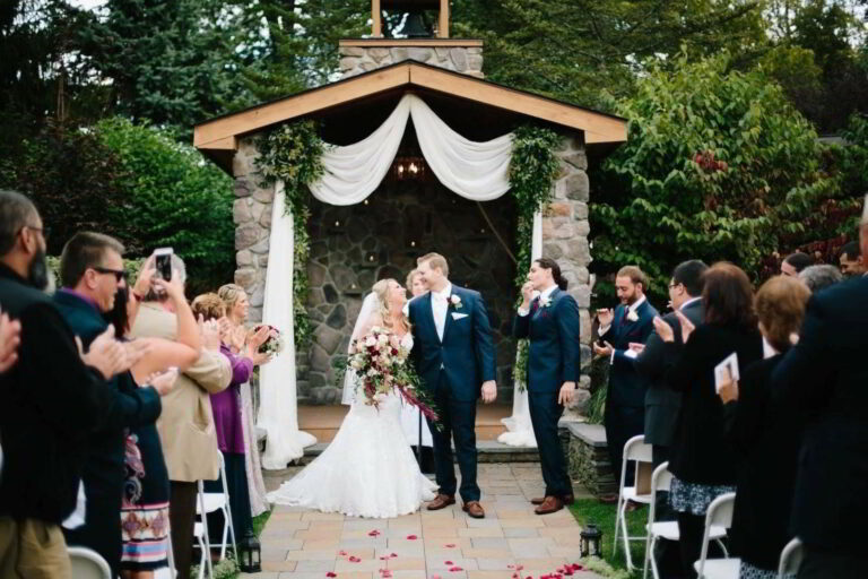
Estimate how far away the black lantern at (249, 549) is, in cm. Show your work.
Edge pixels: (248, 531), (251, 573)
Real span ≈ 26.1 cm
Apparent span = √((251 - 248)² + (573 - 531)²) = 42 px
Focal length ≈ 950 px
Distance from the camera = focal length × real span / apparent span = 950 × 26.1 / 42 = 590.4 cm
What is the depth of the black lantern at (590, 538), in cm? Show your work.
Edge pixels: (590, 523), (590, 556)
Real span ≈ 21.1 cm
Apparent span = 556 - 523 = 33 px
Distance from the camera = focal length × real span / apparent span = 950 × 21.1 / 33 = 607.4 cm
